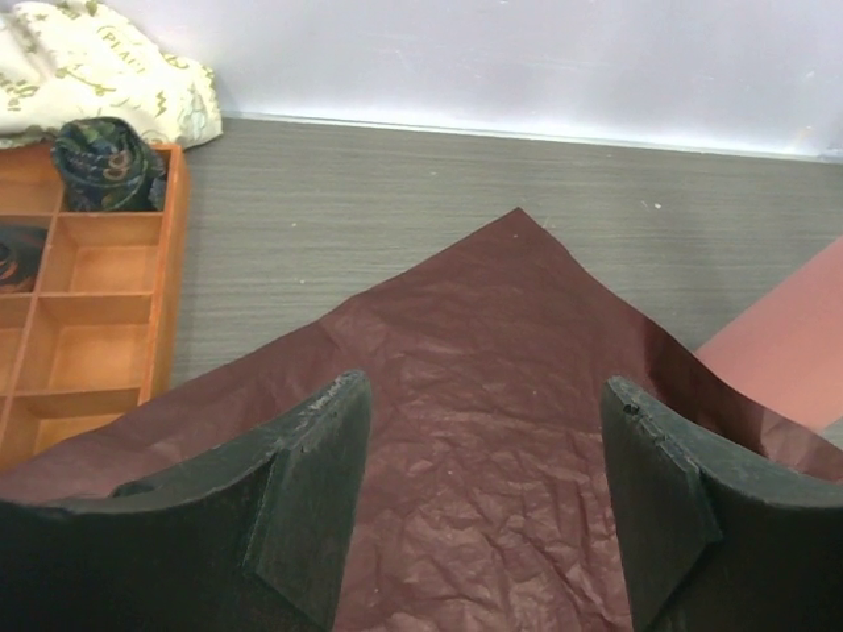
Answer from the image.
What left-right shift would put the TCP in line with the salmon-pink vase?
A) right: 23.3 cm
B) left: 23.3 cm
A) right: 23.3 cm
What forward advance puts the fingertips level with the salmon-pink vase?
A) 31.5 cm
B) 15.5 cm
B) 15.5 cm
